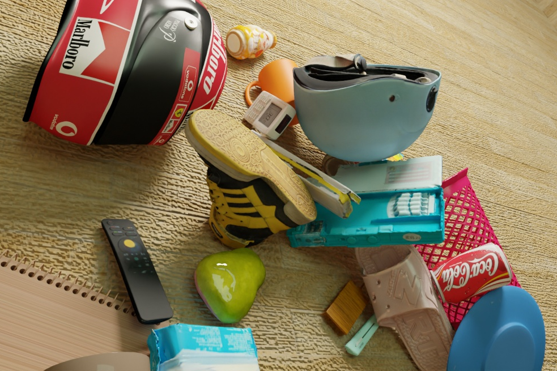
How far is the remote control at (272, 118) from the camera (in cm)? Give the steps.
Edge pixels: (251, 103), (287, 127)
Actual size across the view ~ 6.9 cm
Apparent size = sqrt((287 - 251)**2 + (127 - 103)**2) = 43 px
Focal length ~ 520 px
Distance = focal length * actual size / apparent size = 520 * 6.9 / 43 = 83.4 cm
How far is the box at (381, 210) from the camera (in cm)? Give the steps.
Edge pixels: (286, 231), (444, 223)
Actual size across the view ~ 24.4 cm
Apparent size = sqrt((444 - 286)**2 + (231 - 223)**2) = 158 px
Distance = focal length * actual size / apparent size = 520 * 24.4 / 158 = 80.3 cm
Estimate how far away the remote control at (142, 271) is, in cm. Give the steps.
Edge pixels: (114, 219), (158, 324)
Actual size across the view ~ 13.1 cm
Apparent size = sqrt((158 - 114)**2 + (324 - 219)**2) = 114 px
Distance = focal length * actual size / apparent size = 520 * 13.1 / 114 = 59.8 cm
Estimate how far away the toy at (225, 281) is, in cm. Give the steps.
Edge pixels: (230, 250), (230, 323)
Actual size across the view ~ 9.4 cm
Apparent size = 323 - 250 = 73 px
Distance = focal length * actual size / apparent size = 520 * 9.4 / 73 = 67.0 cm
